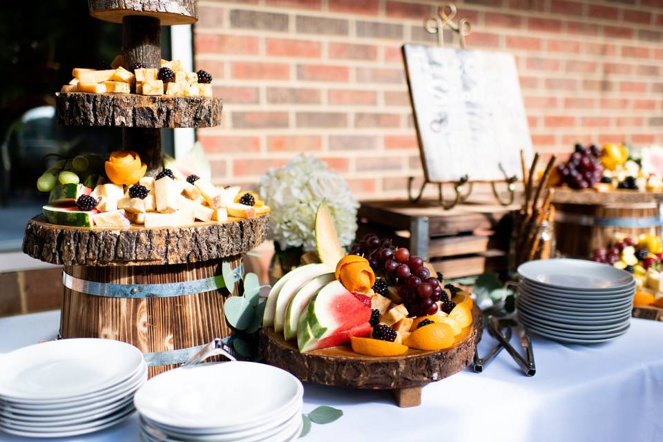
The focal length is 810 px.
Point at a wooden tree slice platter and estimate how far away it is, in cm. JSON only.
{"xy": [141, 242], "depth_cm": 107.8}
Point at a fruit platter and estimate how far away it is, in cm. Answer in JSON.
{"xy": [368, 319], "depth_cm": 111.6}
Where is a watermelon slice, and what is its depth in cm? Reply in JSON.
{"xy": [331, 318], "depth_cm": 107.6}
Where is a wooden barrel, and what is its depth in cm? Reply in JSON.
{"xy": [148, 306], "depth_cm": 112.4}
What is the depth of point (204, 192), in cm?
117.2
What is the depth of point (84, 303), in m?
1.149
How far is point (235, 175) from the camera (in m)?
1.914
